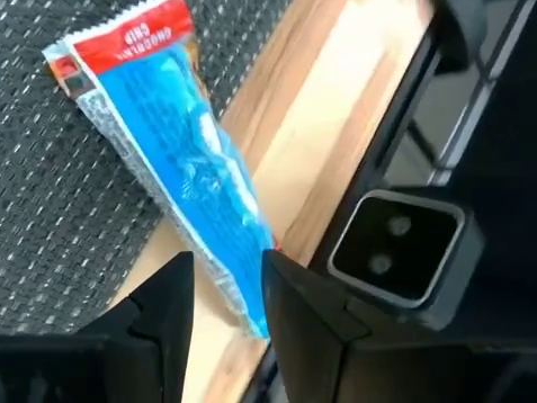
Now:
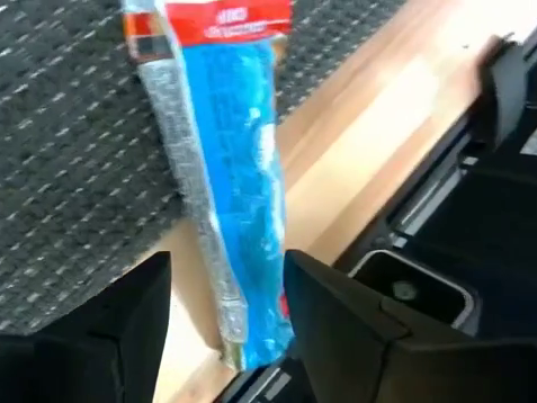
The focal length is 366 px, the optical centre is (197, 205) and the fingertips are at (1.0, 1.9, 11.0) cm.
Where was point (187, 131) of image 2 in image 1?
[129, 142]
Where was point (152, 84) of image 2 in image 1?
[90, 113]
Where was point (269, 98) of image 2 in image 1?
[196, 91]
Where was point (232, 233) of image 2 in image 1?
[200, 220]
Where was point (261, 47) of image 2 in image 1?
[173, 51]
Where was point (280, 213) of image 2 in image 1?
[247, 188]
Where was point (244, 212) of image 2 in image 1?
[206, 197]
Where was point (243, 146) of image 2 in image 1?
[183, 140]
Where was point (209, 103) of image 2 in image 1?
[139, 113]
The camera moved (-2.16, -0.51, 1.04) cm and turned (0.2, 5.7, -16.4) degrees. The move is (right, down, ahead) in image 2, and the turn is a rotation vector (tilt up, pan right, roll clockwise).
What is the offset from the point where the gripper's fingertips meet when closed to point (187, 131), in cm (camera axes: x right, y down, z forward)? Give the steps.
In image 1: (129, 142)
Lens distortion: small
Without the rotation = (129, 142) rotated by (-0.2, -5.7, 16.4) degrees = (112, 120)
Disparity in x = 112 - 187 = -75 px
Pixels from centre = 112 - 197 = -85 px
Depth = (focal length * move right - pixels from centre * move ahead) / disparity = (366 * (-2.16) - (-85) * 1.04) / (-75) = (-790.56 - (-88.4)) / (-75) = -702.16 / (-75) = 9.4 cm
Right of the camera = (x - centre x) * depth / focal length = (187 - 197) * 9.4 / 366 = -0.3 cm
Down from the camera = (y - centre y) * depth / focal length = (131 - 205) * 9.4 / 366 = -1.9 cm
Offset = (right, down, depth) - fingertips = (-0.3, -1.9, 9.4) - (1.0, 1.9, 11.0) = (-1.3, -3.8, -1.6) cm
Is that point where the fingertips would close? no
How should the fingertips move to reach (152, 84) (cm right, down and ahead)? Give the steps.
In image 1: (90, 113)
Lens distortion: small
Without the rotation = (90, 113) rotated by (-0.2, -5.7, 16.4) degrees = (81, 79)
Disparity in x = 81 - 152 = -71 px
Pixels from centre = 81 - 197 = -116 px
Depth = (focal length * move right - pixels from centre * move ahead) / disparity = (366 * (-2.16) - (-116) * 1.04) / (-71) = (-790.56 - (-120.64)) / (-71) = -669.92 / (-71) = 9.4 cm
Right of the camera = (x - centre x) * depth / focal length = (152 - 197) * 9.4 / 366 = -1.2 cm
Down from the camera = (y - centre y) * depth / focal length = (84 - 205) * 9.4 / 366 = -3.1 cm
Offset = (right, down, depth) - fingertips = (-1.2, -3.1, 9.4) - (1.0, 1.9, 11.0) = (-2.2, -5.0, -1.6) cm
Is that point where the fingertips would close? no
